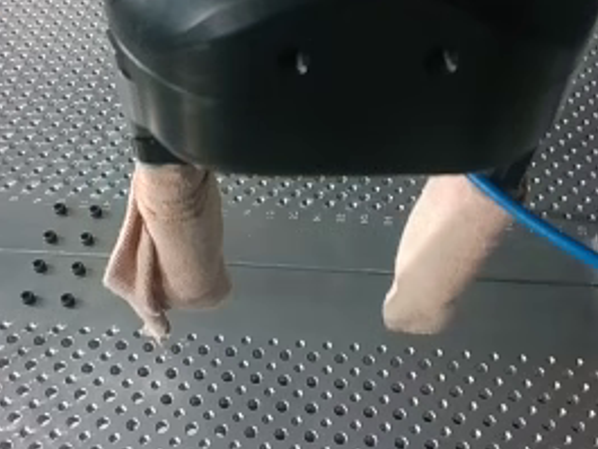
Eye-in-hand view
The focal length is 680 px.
Operator: Measure the spot at (465, 364) to the spot at (294, 310), straight line.
A. 131mm B. 213mm
Robot: A
Operator: Please determine how far apart the spot at (472, 405) and the spot at (470, 429) are. In millimeters, please.
Robot: 19mm
Operator: Would you say the spot at (472, 405) lies more than 200mm from where the camera is?
A. Yes B. No
Robot: A
Operator: What's the range from the camera to the spot at (294, 310)?
A. 933mm B. 523mm
Robot: B
Operator: Of the spot at (14, 285) and the spot at (233, 438), which has the smaller depth?
A. the spot at (14, 285) B. the spot at (233, 438)
Robot: B
Operator: How far off is the spot at (305, 405) from whoever took this picture?
A. 263mm B. 473mm
Robot: B
